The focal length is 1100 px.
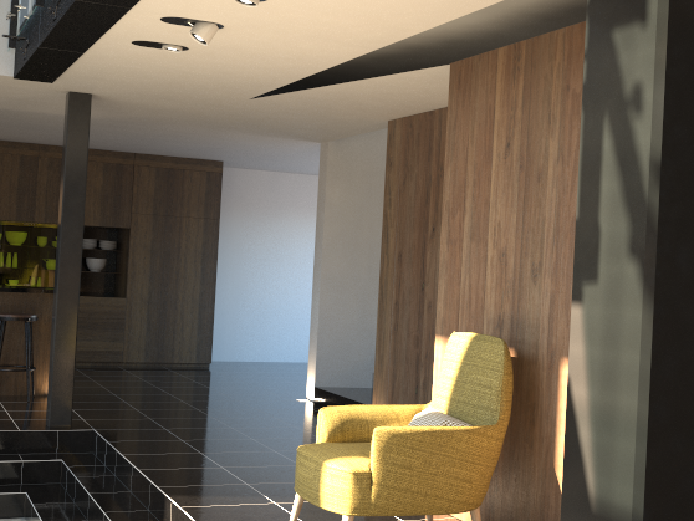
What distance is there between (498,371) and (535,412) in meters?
0.33

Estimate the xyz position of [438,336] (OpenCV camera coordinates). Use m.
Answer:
(0.56, 0.46, 6.68)

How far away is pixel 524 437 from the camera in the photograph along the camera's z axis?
5.71 meters

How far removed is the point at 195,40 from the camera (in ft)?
20.1

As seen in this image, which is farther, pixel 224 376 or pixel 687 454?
pixel 224 376

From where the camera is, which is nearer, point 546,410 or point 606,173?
point 606,173

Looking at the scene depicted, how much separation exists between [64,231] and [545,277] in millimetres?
4701

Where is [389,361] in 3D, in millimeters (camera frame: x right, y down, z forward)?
(363, 843, 9244)

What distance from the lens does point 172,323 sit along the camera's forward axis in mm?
14274

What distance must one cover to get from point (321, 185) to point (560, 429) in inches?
256

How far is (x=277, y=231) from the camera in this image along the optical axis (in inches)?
619

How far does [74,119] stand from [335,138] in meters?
3.00

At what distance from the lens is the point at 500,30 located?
23.5 feet

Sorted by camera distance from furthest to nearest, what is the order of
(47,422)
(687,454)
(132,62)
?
(47,422)
(132,62)
(687,454)

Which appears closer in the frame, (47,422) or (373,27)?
(373,27)

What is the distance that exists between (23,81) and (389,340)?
3.56m

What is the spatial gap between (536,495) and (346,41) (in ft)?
8.92

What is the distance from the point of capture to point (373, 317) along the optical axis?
11.6 m

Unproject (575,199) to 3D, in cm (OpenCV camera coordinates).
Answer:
(113, -30, 538)

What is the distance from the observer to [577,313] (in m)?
1.52

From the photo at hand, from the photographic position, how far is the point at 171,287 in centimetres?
1426

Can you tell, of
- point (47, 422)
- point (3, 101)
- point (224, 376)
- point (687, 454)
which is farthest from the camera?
point (224, 376)

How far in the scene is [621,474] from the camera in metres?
1.41
